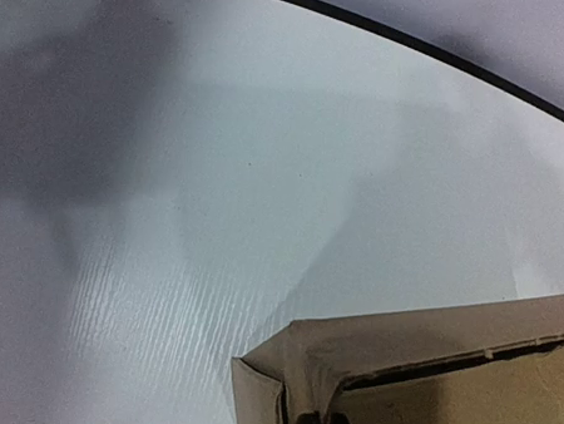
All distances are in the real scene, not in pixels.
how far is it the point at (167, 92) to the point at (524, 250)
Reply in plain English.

36.0cm

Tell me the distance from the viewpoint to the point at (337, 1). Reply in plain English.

The point at (337, 1) sits about 43.0cm away.

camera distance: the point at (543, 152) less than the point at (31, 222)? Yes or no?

No

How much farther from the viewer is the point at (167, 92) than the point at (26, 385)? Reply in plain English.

Around 8.8cm deeper.

